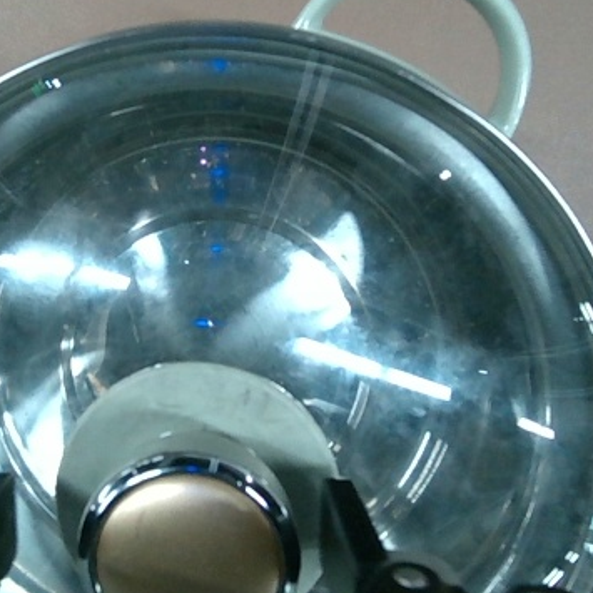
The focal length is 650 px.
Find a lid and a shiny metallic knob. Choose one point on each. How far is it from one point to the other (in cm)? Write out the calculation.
Lid: at (468, 375), depth ~ 19.9 cm
Shiny metallic knob: at (191, 572), depth ~ 13.0 cm
Gap in the image plane ~ 8.9 cm
Depth gap = 19.9 - 13.0 = 6.9 cm
Straight-line distance = sqrt(gap in the image plane**2 + depth gap**2) = sqrt(8.9**2 + 6.9**2) = 11.3 cm
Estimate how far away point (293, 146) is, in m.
0.195
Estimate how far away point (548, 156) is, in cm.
30.3
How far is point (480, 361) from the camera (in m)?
0.196
